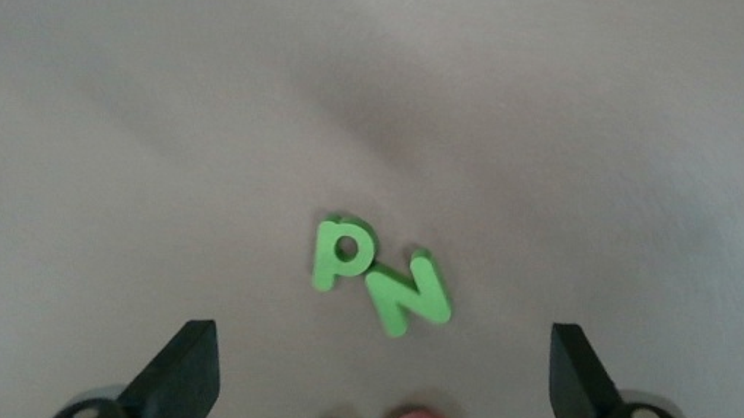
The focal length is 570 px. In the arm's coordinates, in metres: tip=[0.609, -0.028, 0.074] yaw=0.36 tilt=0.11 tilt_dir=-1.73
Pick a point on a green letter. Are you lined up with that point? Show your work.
Green letter: at (393, 294)
Going straight down, the gripper lands at: (405, 250)
Gap right in the picture ≈ -0.005 m
Gap up in the picture ≈ -0.018 m
Picture right, in the arm's axes = (cos(yaw), sin(yaw)) = (cos(0.36), sin(0.36)) = (0.936, 0.352)
Picture up, in the arm's axes = (-sin(yaw), cos(yaw)) = (-0.352, 0.936)
Move = gap right × picture right + gap up × picture up = -0.005 × (0.936, 0.352) + (-0.018) × (-0.352, 0.936) = (0.002, -0.019) m
Target = tip + move = (0.609, -0.028) + (0.002, -0.019) = (0.611, -0.047) m
Distance to move = √(0.002² + (-0.019)²) = 0.019 m
Lined up (within 0.02 m)? 0.019 < 0.02, so yes
